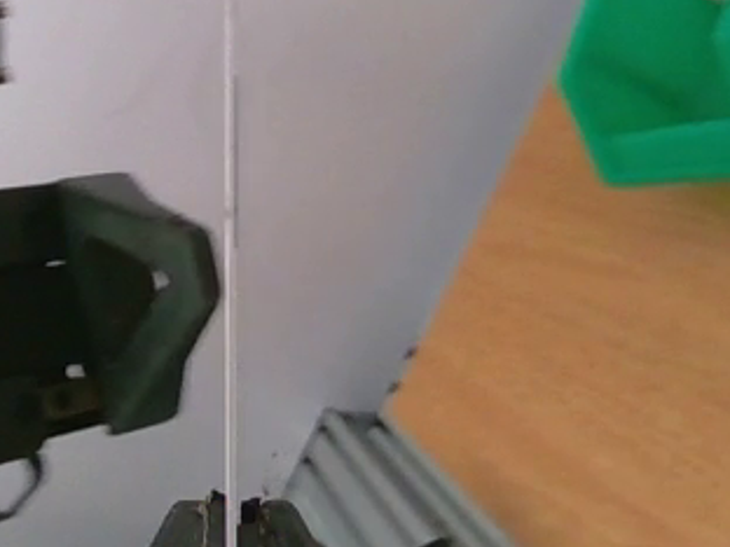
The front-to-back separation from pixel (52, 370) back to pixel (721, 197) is 25.0 cm.
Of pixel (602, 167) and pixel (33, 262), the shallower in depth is pixel (33, 262).
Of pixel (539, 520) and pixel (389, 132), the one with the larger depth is pixel (389, 132).
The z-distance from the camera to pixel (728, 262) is 45.6 cm.
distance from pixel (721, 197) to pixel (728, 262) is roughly 3.9 cm
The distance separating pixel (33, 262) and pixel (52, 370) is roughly 2.8 cm.
